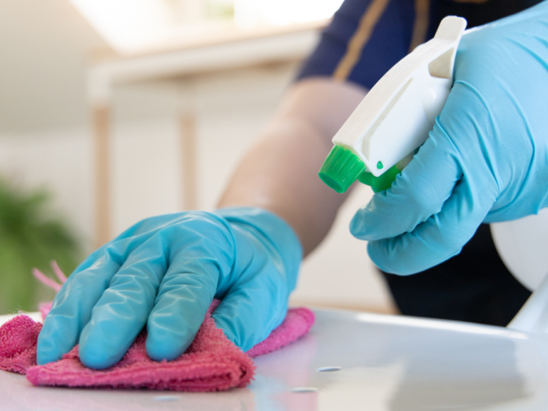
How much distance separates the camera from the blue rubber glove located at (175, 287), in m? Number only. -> 0.429
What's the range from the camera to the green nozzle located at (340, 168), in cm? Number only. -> 41.0
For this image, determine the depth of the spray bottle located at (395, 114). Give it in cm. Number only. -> 42.1
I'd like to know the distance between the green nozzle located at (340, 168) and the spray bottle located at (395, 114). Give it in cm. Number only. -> 4.8
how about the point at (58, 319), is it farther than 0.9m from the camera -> no
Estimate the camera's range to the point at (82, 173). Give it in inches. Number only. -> 103.2
